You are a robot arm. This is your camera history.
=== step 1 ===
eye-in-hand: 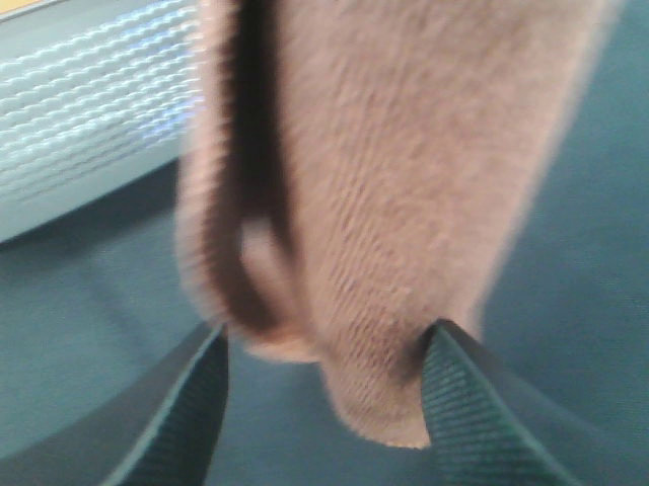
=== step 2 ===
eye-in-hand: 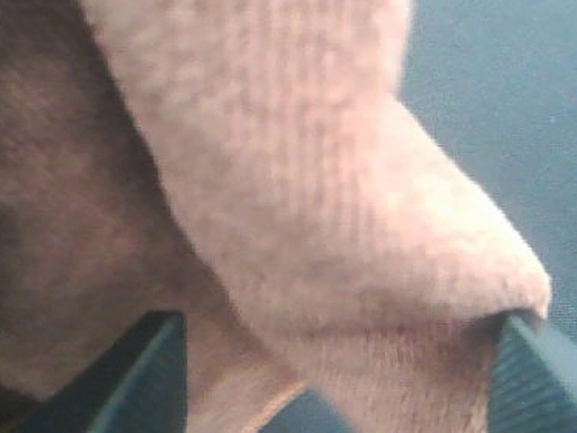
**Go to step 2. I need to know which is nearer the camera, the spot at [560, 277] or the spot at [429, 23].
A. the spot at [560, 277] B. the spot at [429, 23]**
A

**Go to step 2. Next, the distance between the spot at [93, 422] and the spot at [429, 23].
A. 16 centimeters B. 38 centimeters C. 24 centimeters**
B

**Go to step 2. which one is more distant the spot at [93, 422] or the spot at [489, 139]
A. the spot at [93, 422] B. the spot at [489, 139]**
B

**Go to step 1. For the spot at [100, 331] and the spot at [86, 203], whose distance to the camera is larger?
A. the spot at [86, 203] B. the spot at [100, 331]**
A

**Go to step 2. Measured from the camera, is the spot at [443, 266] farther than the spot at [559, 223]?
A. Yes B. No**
B

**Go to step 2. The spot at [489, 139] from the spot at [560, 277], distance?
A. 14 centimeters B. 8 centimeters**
B

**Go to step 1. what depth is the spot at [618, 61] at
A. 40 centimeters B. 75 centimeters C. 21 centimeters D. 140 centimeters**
A

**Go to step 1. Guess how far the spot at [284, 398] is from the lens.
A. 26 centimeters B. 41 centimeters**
A

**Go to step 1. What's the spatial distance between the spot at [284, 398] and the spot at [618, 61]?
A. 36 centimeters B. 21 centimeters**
A

